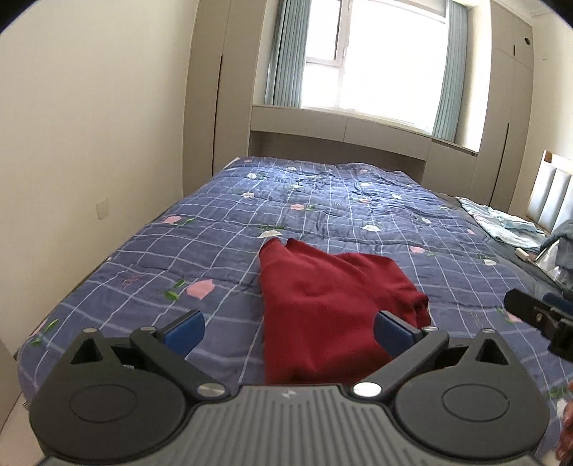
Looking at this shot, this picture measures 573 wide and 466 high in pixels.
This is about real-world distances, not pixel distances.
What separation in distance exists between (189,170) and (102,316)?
1892mm

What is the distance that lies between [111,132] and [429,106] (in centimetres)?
259.8

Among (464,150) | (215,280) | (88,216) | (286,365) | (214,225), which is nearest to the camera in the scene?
(286,365)

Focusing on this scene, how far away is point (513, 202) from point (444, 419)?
2673mm

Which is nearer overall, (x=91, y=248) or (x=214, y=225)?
(x=214, y=225)

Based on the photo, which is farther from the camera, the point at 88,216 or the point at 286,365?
the point at 88,216

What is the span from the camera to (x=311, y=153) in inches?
79.03

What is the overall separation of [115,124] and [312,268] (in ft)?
4.445

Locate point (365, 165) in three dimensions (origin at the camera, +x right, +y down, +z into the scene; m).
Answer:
(0.411, -0.456, 1.362)

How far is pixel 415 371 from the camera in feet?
0.223

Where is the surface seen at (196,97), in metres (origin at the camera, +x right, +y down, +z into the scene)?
(-0.710, -1.147, 1.691)

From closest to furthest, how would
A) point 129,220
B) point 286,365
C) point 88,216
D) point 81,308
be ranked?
1. point 286,365
2. point 81,308
3. point 88,216
4. point 129,220

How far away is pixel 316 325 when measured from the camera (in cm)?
30.1

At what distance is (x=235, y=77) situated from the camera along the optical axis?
1619 millimetres

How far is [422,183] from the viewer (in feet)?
6.095

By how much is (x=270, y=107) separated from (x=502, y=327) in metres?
1.882

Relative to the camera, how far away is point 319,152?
1.985m

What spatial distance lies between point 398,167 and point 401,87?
0.905 metres

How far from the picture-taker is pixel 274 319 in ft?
0.990

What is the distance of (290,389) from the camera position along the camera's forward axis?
0.061 metres

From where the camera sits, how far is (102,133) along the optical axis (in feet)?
3.256

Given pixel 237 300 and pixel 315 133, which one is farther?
pixel 315 133

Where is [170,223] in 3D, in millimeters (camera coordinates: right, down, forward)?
(-279, -60, 575)
